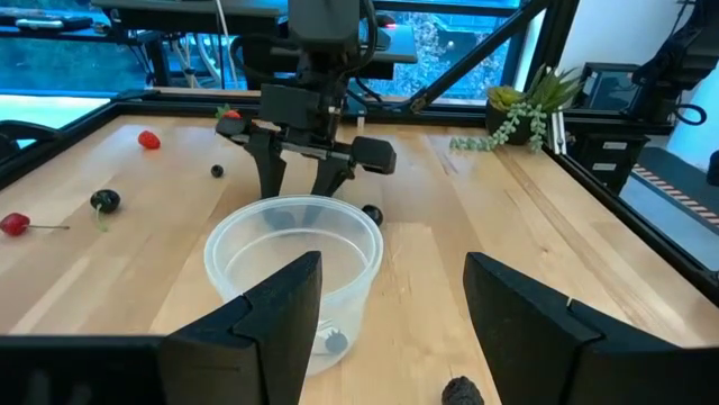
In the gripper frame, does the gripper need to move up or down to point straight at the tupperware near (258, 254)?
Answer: down
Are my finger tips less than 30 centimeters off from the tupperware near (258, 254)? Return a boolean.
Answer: true
